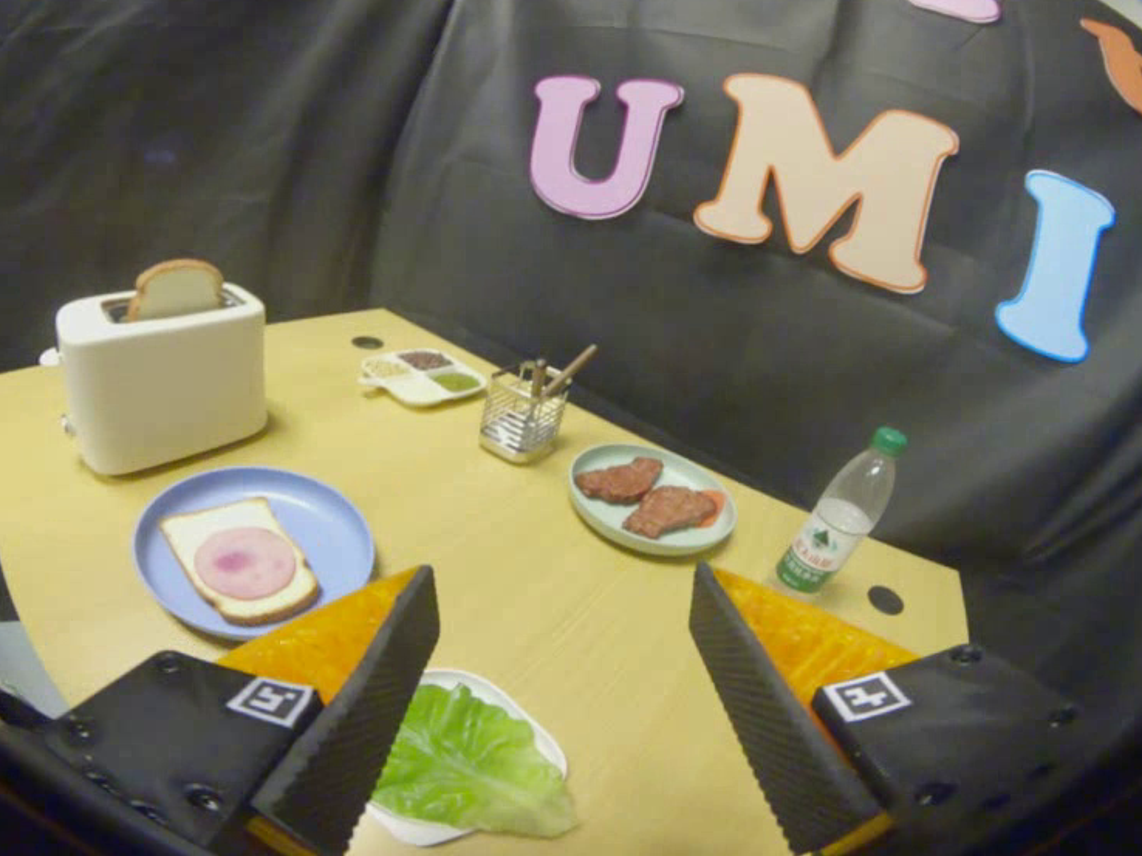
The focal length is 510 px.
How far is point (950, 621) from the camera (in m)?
0.41
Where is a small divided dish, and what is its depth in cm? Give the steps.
Position in the image: (420, 376)
Edges: (359, 378), (485, 378)
Apparent size = 485 - 359 = 126 px
Physical size: about 19.2 cm
Depth = focal length * physical size / apparent size = 510 * 19.2 / 126 = 77.7 cm
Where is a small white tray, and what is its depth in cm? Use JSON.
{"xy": [512, 706], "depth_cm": 28.6}
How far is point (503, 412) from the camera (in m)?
0.60
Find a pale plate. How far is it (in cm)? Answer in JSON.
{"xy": [616, 523], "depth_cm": 52.5}
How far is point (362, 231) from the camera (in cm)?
101.0
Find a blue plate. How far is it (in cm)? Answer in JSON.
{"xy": [335, 523], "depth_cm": 40.1}
